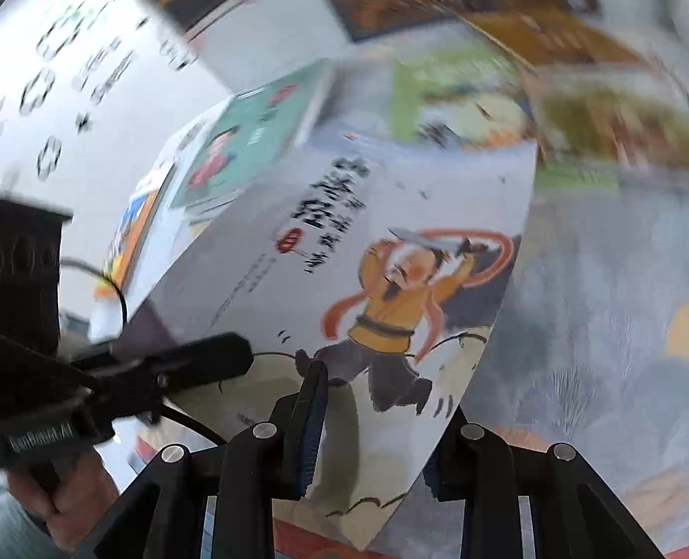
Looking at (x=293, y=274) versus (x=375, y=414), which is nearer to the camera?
(x=375, y=414)

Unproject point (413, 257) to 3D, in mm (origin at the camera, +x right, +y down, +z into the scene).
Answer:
(31, -10, 139)

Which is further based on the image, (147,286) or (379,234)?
(147,286)

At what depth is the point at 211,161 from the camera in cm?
31.6

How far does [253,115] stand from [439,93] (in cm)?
21.9

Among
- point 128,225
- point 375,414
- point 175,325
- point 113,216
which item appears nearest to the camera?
point 375,414

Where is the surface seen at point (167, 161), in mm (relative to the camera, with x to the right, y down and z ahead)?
(-390, -260, 566)

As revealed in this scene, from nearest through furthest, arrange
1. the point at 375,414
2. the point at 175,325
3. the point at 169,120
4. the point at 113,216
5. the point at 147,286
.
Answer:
the point at 375,414 → the point at 175,325 → the point at 147,286 → the point at 113,216 → the point at 169,120

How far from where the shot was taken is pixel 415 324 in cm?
11.6

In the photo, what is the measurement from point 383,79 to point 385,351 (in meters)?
0.31

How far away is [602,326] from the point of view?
12.1 cm

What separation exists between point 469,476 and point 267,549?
49mm

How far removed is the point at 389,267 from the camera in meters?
0.14

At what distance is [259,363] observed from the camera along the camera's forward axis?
12.7 centimetres

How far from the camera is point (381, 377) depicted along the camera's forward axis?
108 millimetres

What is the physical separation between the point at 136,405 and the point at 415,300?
111 millimetres

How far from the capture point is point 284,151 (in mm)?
252

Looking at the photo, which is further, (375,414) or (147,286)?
(147,286)

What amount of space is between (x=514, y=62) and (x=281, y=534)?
0.43m

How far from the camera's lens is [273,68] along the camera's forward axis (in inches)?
18.87

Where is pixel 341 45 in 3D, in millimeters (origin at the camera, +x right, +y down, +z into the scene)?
(-12, -391, 410)

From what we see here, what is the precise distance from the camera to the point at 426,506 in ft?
0.42

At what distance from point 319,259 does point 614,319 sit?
0.538 ft
